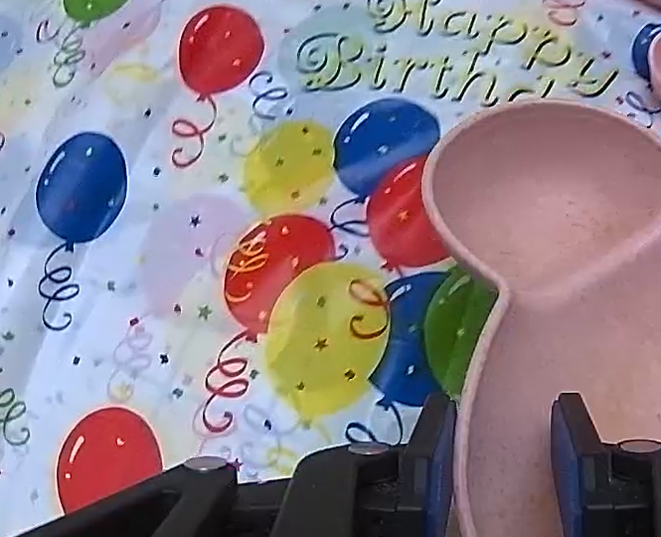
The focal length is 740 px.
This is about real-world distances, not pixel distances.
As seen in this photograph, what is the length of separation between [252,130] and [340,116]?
0.04 m

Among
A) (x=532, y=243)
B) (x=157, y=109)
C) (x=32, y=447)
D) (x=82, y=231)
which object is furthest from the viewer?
(x=157, y=109)

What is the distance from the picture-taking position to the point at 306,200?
0.954 feet

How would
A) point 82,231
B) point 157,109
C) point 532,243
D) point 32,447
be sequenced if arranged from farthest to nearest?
point 157,109
point 82,231
point 32,447
point 532,243

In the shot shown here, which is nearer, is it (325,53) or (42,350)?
(42,350)

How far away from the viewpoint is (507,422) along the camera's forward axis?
0.15 metres

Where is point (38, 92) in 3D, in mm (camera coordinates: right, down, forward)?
(-141, -79, 327)

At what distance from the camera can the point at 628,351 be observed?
165 mm

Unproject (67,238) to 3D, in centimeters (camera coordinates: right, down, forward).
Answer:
(-10.4, -1.1, 27.8)

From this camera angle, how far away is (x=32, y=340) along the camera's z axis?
0.864 feet

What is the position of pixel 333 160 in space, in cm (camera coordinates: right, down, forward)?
(0.1, -4.3, 29.8)

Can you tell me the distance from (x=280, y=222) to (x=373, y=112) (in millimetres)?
63

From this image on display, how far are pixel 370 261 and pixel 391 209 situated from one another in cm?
2.4

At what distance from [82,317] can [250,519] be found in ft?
0.65

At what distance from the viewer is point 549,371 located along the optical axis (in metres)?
0.16

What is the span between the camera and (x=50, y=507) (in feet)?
0.80

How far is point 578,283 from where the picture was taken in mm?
170

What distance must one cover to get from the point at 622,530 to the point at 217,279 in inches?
8.07

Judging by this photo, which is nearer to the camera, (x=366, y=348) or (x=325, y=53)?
(x=366, y=348)

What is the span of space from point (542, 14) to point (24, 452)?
0.29 metres

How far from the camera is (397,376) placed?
25.4cm

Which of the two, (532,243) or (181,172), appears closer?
(532,243)

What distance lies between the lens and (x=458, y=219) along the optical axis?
0.570 feet
